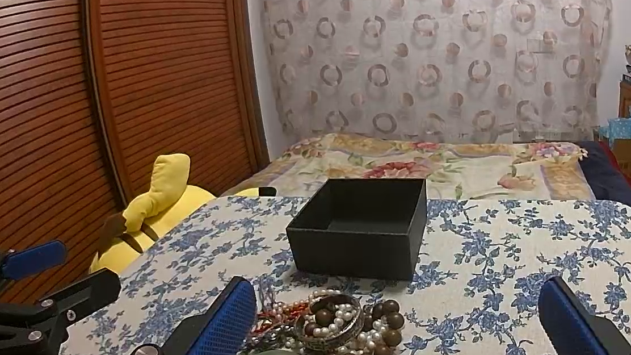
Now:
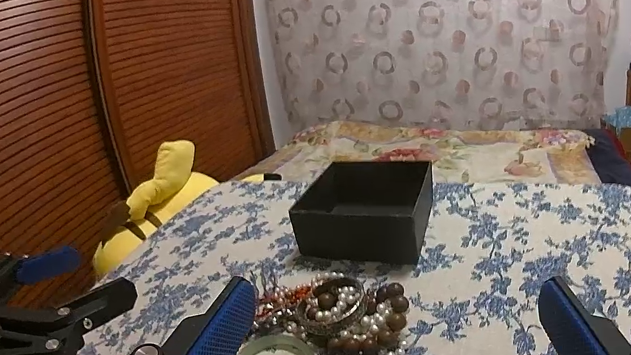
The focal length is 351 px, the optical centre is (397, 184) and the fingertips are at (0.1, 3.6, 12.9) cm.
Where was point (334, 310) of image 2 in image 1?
[332, 326]
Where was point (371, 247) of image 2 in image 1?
[367, 264]
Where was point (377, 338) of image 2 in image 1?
[373, 353]
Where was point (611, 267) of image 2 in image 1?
[602, 282]
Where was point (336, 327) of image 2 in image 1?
[334, 343]
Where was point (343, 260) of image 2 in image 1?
[339, 277]
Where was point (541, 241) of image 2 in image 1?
[533, 257]
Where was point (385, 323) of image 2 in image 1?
[381, 339]
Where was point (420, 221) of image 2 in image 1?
[414, 238]
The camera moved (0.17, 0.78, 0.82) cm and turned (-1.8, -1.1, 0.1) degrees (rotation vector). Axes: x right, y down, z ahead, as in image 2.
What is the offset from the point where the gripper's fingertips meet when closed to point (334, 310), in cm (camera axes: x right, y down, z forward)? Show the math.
Match in image 1: (332, 326)
Lens distortion: small
With the camera's turn undone = (332, 326) rotated by (1.8, 1.1, -0.1) degrees = (340, 313)
Disparity in x = 340 − 334 = 6 px, too small to triangulate
Estimated depth ≈ 25.6 cm
Right of the camera ≈ -4.8 cm
Down from the camera ≈ 9.8 cm
From the fingertips = (right, down, depth) − fingertips = (-4.8, 9.8, 25.6) − (0.1, 3.6, 12.9) = (-4.9, 6.2, 12.7) cm
Between the fingers? no
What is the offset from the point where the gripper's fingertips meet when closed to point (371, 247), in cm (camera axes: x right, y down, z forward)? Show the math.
Match in image 1: (367, 264)
Lens distortion: small
With the camera's turn undone = (367, 264) rotated by (1.8, 1.1, -0.1) degrees = (374, 252)
Disparity in y = 252 − 247 = 5 px, too small to triangulate
Estimated depth ≈ 33.6 cm
Right of the camera ≈ -2.5 cm
Down from the camera ≈ 6.2 cm
From the fingertips = (right, down, depth) − fingertips = (-2.5, 6.2, 33.6) − (0.1, 3.6, 12.9) = (-2.6, 2.6, 20.7) cm
Between the fingers? no
